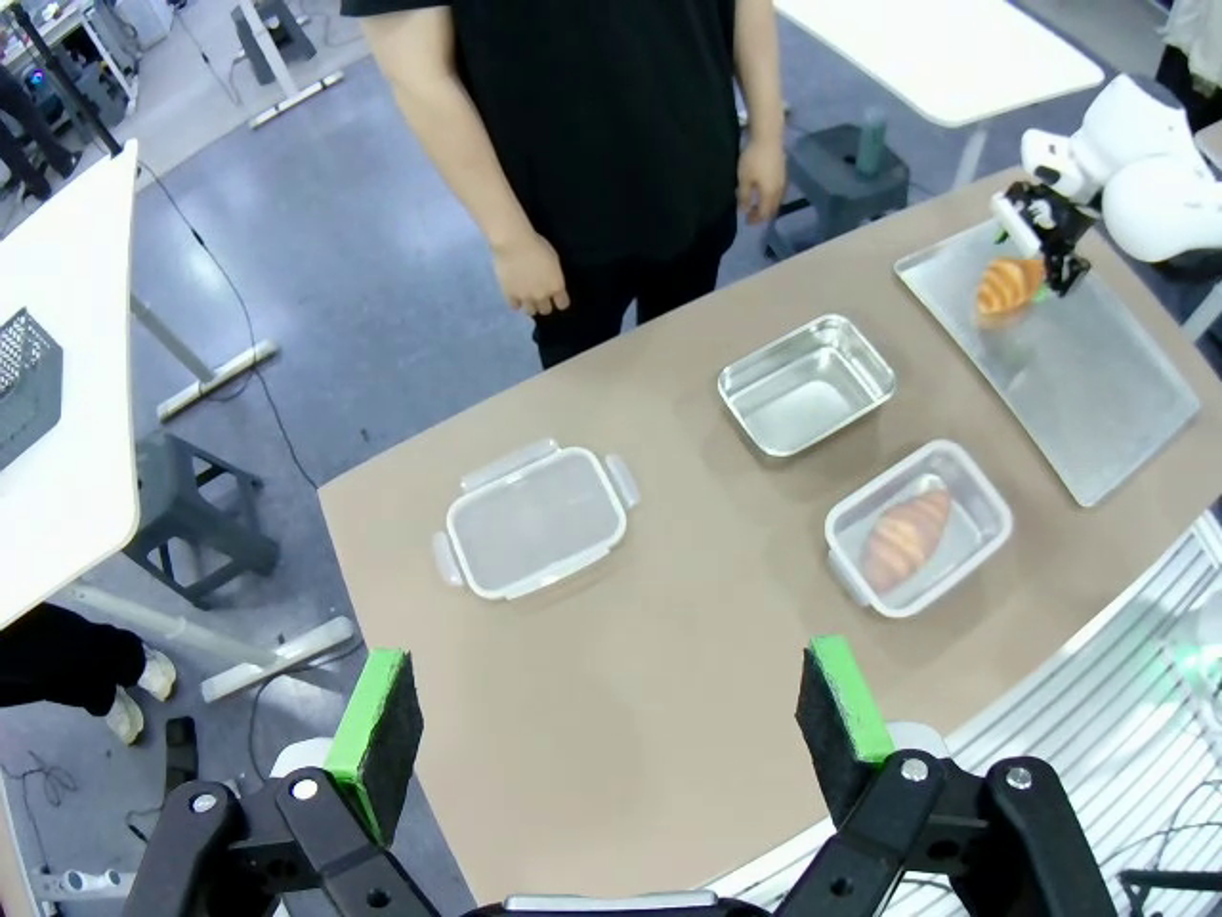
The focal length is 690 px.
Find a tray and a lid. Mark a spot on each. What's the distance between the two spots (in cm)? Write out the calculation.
Tray: pixel (1091, 394), depth ≈ 75.2 cm
Lid: pixel (535, 518), depth ≈ 76.0 cm
Offset across the image ≈ 72.9 cm
Depth offset = 76.0 - 75.2 = 0.8 cm
Total distance = √(offset across the image² + depth offset²) = √(72.9² + 0.8²) = 72.9 cm
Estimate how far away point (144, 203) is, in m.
2.587
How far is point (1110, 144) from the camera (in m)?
0.523
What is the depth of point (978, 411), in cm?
76.2
